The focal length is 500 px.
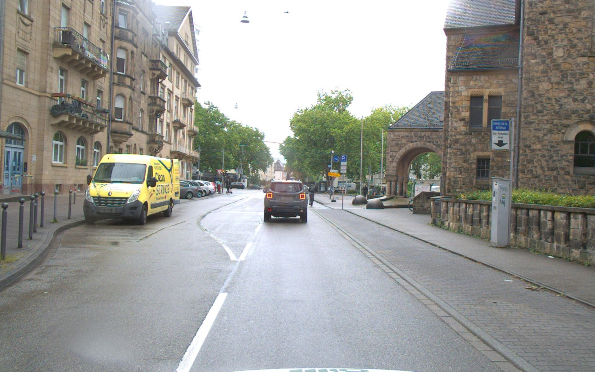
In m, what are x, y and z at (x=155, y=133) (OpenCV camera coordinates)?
(-15.07, -4.80, 51.16)

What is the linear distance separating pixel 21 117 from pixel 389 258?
76.2ft

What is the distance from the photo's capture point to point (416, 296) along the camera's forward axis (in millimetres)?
7079

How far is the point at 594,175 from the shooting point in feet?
64.4

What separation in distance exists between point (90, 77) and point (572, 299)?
33597mm

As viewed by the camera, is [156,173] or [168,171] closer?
[156,173]

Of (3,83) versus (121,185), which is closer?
(121,185)

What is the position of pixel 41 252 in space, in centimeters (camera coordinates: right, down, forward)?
(-511, 130, 982)

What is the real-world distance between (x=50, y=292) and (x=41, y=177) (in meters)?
24.3

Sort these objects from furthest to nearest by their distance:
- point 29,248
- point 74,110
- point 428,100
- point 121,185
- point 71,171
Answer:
point 428,100
point 71,171
point 74,110
point 121,185
point 29,248

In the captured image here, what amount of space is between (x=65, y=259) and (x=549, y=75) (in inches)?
744

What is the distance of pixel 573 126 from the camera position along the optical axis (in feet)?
65.4

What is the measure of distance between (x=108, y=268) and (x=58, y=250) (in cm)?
288

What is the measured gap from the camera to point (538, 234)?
474 inches

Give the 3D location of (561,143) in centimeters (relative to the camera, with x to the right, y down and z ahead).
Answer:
(1042, -151, 2013)

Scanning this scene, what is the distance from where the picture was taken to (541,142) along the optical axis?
66.8ft

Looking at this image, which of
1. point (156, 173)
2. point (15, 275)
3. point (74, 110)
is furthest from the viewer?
point (74, 110)

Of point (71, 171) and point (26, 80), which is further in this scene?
point (71, 171)

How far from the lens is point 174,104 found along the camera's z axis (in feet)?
208

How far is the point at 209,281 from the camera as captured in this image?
7746mm

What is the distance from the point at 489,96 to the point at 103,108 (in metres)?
28.2

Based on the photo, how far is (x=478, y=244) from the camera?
523 inches

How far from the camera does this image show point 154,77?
167ft
